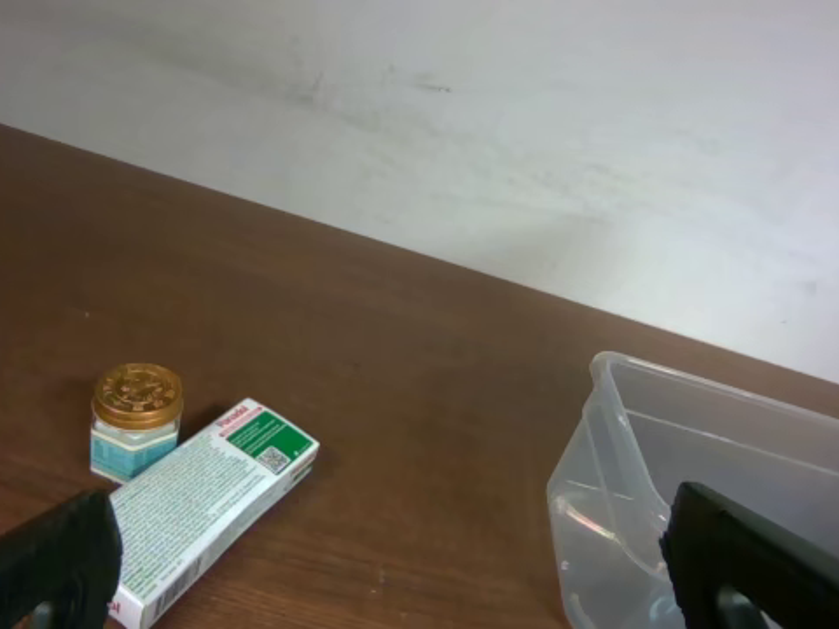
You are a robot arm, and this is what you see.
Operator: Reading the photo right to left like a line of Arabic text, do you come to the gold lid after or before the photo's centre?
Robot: after
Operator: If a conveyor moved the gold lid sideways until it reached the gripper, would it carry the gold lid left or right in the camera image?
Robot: right
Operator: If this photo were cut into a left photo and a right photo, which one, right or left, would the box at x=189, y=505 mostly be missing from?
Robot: right
